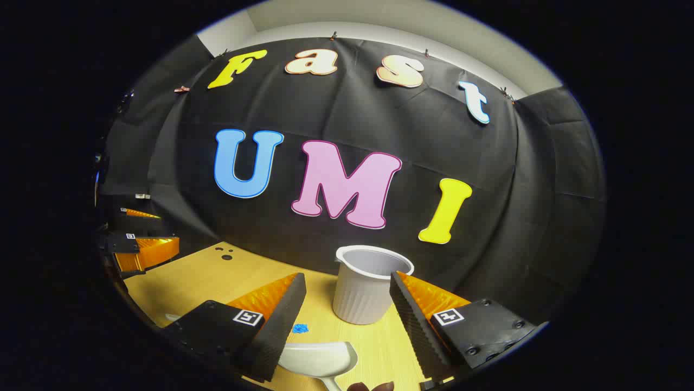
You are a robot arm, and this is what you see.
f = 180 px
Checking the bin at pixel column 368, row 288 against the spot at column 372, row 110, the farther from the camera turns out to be the spot at column 372, row 110.
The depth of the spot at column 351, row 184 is 613mm.
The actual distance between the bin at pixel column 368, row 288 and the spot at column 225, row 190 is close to 702mm.
